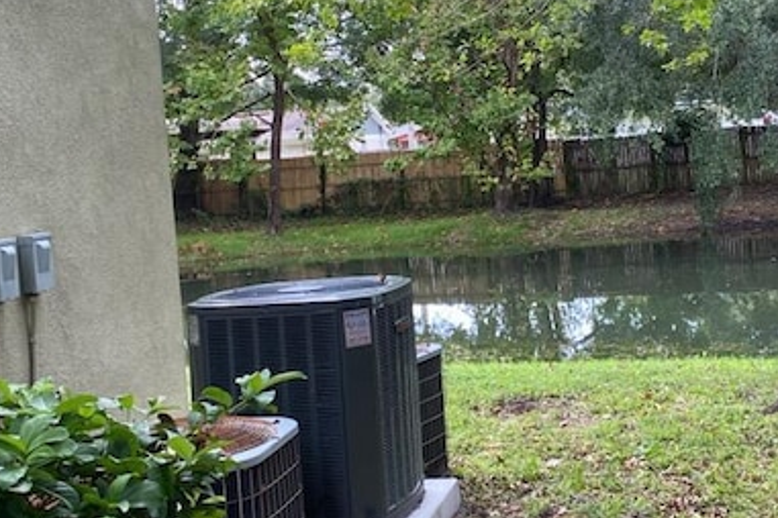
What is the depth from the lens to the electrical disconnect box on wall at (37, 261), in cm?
352.5
